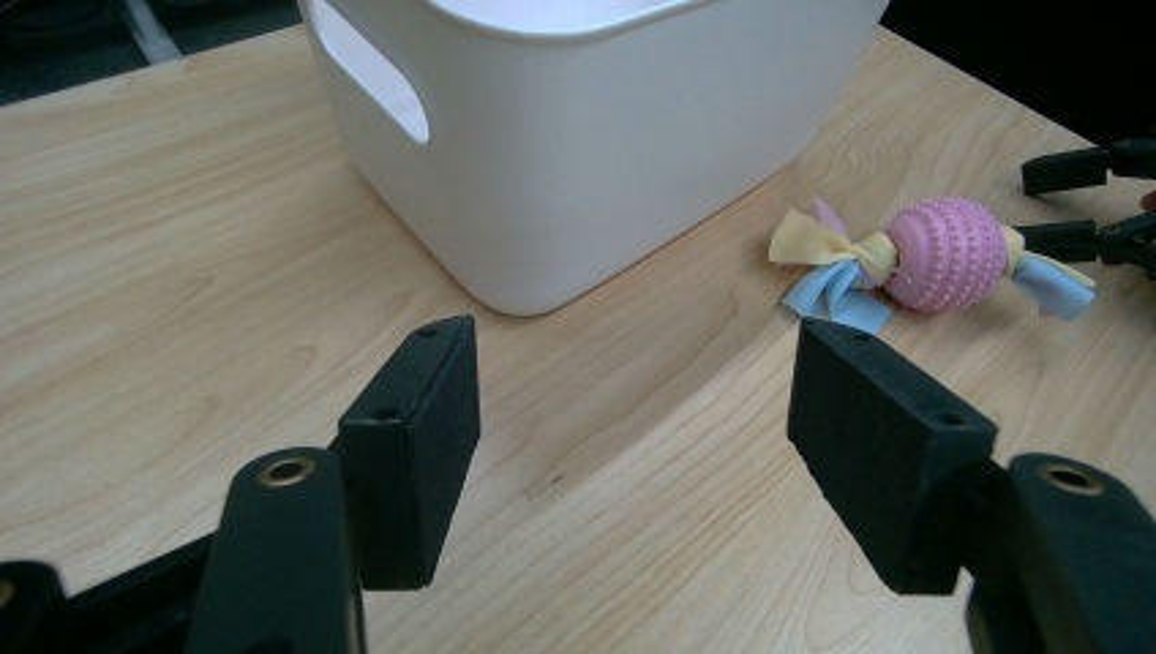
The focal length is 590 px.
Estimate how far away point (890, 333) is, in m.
0.304
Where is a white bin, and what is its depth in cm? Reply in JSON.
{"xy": [560, 126], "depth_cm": 18.3}
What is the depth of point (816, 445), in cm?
9.3
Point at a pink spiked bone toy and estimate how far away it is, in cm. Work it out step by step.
Pixel: (944, 252)
Opposite edges: (929, 200), (931, 312)
Size in pixels = √((931 - 929)² + (312 - 200)²) = 112 px
Actual size ≈ 5.5 cm
Distance from the camera = focal length · actual size / size in pixels = 590 · 5.5 / 112 = 29.0 cm
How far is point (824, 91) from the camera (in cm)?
30.4
